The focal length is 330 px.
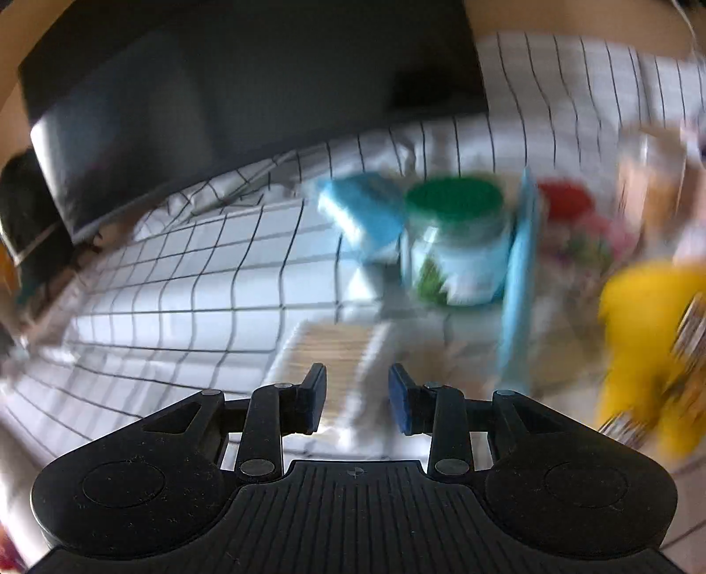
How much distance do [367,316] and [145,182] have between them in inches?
15.83

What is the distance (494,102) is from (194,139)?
40.9cm

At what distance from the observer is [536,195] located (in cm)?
20.6

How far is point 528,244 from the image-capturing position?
0.17m

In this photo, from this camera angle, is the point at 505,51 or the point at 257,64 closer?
the point at 257,64

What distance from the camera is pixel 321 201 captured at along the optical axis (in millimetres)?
239

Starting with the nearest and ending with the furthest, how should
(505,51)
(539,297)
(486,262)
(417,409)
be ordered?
(417,409) → (486,262) → (539,297) → (505,51)

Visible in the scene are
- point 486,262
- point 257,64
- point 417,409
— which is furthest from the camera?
point 257,64

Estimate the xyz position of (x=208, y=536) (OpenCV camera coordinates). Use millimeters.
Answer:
(-24, 40, 39)

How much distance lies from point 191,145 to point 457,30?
1.155 feet

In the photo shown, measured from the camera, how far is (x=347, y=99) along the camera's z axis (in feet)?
1.04

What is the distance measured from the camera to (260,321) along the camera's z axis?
26.4cm

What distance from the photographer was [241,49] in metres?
0.28

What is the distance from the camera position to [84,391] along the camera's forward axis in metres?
0.26

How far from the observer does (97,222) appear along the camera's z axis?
44.1 centimetres

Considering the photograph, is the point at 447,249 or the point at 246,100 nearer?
the point at 447,249

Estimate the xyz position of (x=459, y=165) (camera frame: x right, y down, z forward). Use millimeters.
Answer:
(131, -160, 380)

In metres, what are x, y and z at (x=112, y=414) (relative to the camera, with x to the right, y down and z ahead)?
(-0.230, 0.116, 0.230)

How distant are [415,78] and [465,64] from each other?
5.8 centimetres

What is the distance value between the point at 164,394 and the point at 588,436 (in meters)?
0.29

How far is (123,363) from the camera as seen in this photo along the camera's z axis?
0.28 metres

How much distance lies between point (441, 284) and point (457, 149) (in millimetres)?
276
